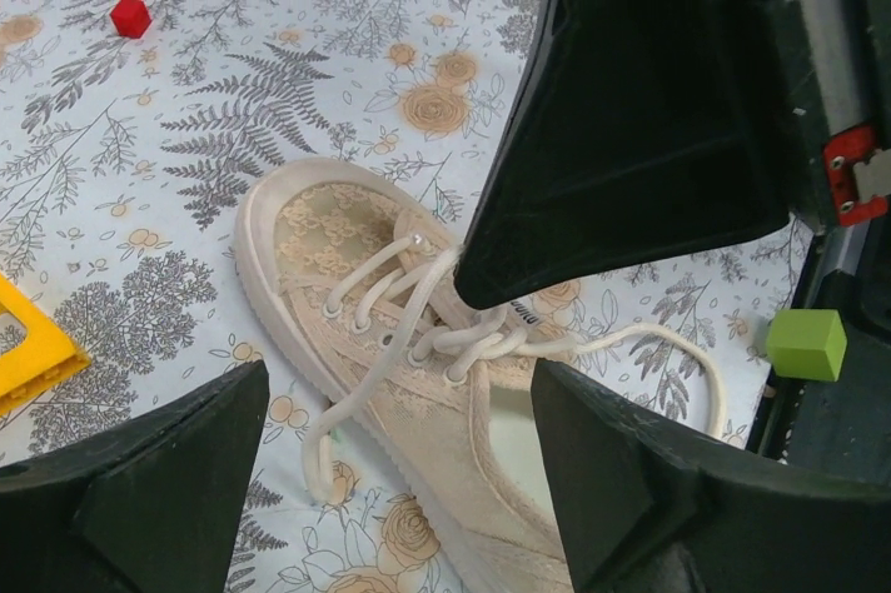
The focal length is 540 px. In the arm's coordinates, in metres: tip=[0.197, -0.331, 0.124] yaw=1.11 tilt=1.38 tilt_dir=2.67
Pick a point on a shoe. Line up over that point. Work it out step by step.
Shoe: at (418, 363)
Where the gripper would land: (394, 429)
Gap right in the picture ≈ 0.009 m
Gap up in the picture ≈ 0.021 m
Picture right, in the arm's axes = (cos(yaw), sin(yaw)) = (cos(1.11), sin(1.11)) = (0.445, 0.896)
Picture up, in the arm's axes = (-sin(yaw), cos(yaw)) = (-0.896, 0.445)
Move = gap right × picture right + gap up × picture up = 0.009 × (0.445, 0.896) + 0.021 × (-0.896, 0.445) = (-0.015, 0.017) m
Target = tip + move = (0.197, -0.331) + (-0.015, 0.017) = (0.182, -0.314) m
Distance to move = √((-0.015)² + 0.017²) = 0.023 m
Lined up to begin with (within 0.02 m)? 0.023 ≥ 0.02, so no
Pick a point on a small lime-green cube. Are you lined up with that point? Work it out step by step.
Small lime-green cube: at (805, 338)
Where the gripper would land: (394, 429)
Gap right in the picture ≈ 0.199 m
Gap up in the picture ≈ 0.055 m
Picture right, in the arm's axes = (cos(yaw), sin(yaw)) = (cos(1.11), sin(1.11)) = (0.445, 0.896)
Picture up, in the arm's axes = (-sin(yaw), cos(yaw)) = (-0.896, 0.445)
Move = gap right × picture right + gap up × picture up = 0.199 × (0.445, 0.896) + 0.055 × (-0.896, 0.445) = (0.039, 0.203) m
Target = tip + move = (0.197, -0.331) + (0.039, 0.203) = (0.236, -0.128) m
Distance to move = √(0.039² + 0.203²) = 0.207 m
Lined up (within 0.02 m)? 0.207 ≥ 0.02, so no
